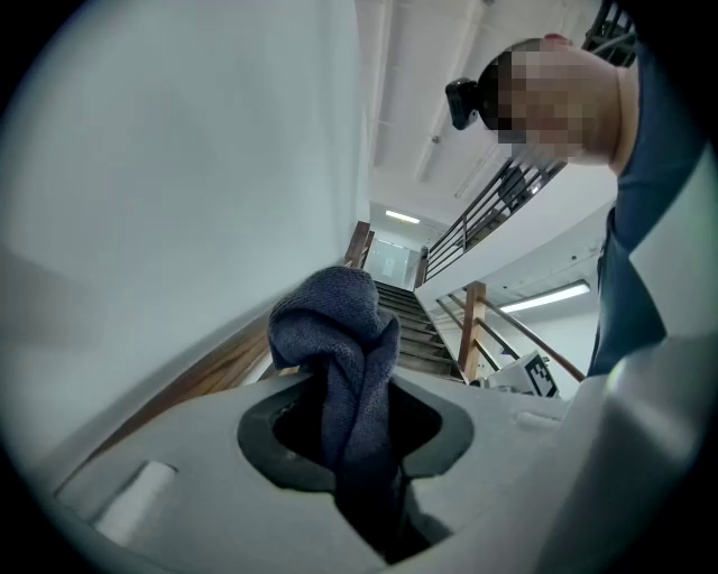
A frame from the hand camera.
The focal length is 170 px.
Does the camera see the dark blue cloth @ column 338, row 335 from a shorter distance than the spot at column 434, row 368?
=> Yep
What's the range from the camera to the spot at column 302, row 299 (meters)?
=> 0.088m
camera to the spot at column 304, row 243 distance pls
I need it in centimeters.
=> 59.8cm
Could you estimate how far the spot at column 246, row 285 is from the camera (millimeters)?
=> 341mm
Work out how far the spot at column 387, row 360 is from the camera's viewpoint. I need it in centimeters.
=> 8.0cm
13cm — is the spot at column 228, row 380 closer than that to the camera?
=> Nope
